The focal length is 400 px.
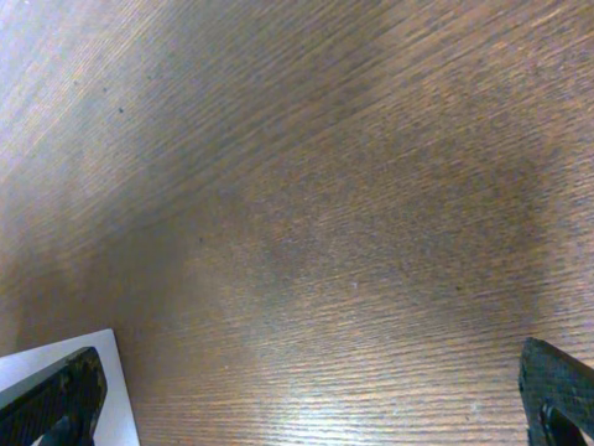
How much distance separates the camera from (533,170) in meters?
0.118

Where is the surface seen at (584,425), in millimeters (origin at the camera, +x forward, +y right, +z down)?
(66, 48, 34)

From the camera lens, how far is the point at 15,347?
351mm

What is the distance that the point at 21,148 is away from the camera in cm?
32.5

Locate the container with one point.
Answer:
(16,373)

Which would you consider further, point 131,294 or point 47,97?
point 47,97

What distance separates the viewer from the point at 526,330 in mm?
121

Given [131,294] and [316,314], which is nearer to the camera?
[316,314]

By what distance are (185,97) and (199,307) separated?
108mm

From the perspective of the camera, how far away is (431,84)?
0.440ft

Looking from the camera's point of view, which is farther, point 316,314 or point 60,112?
point 60,112

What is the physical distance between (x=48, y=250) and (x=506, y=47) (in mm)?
322

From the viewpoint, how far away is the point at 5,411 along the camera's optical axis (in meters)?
0.064

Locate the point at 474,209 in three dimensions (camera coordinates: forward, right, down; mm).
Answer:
(128, 57, -4)

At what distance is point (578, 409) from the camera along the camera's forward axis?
0.068m

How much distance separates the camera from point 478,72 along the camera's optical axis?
126 millimetres

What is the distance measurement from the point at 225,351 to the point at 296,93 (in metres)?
0.125

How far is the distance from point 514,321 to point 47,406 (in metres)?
0.122
